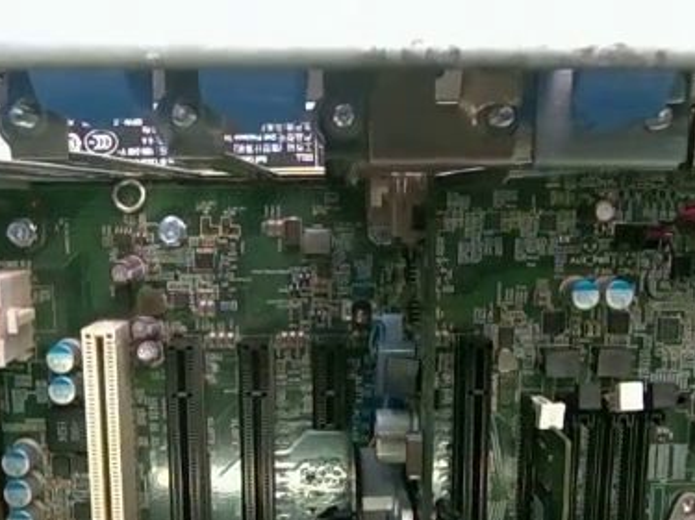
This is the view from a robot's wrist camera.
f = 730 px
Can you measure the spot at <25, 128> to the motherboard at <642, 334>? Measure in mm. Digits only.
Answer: 175
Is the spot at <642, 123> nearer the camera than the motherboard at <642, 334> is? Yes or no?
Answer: yes
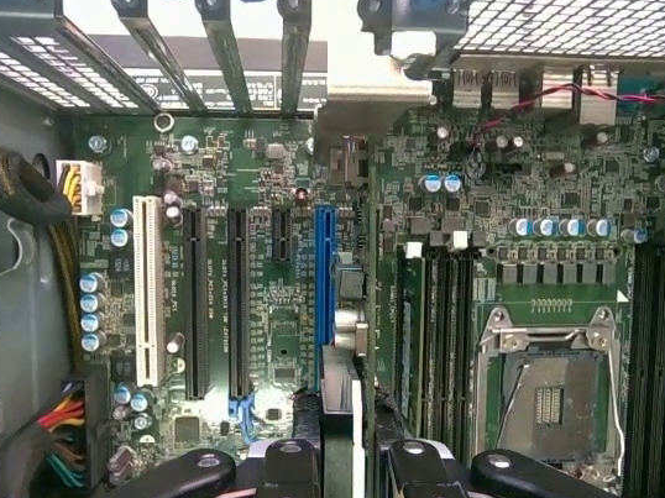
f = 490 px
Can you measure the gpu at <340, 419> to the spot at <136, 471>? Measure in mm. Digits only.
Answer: 156
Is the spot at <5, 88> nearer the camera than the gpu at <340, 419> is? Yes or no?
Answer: no
